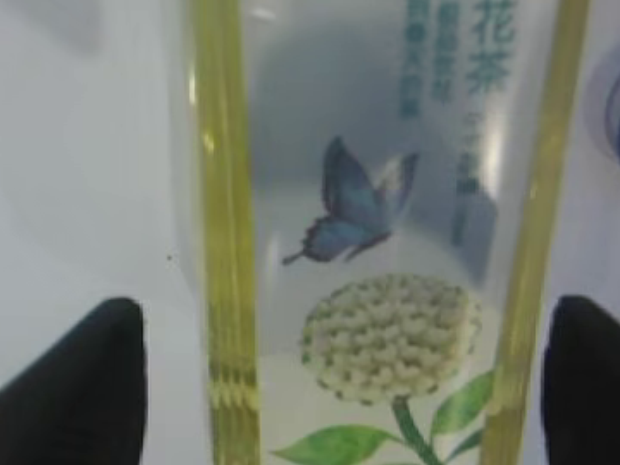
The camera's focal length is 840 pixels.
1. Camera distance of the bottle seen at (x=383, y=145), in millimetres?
Approximately 114 mm.
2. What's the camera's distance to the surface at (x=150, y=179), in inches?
The camera is 7.2 in from the surface at (x=150, y=179).
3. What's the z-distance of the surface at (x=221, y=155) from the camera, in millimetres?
I'd estimate 122 mm.
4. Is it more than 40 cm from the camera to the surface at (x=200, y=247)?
No
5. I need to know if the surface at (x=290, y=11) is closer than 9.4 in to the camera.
Yes
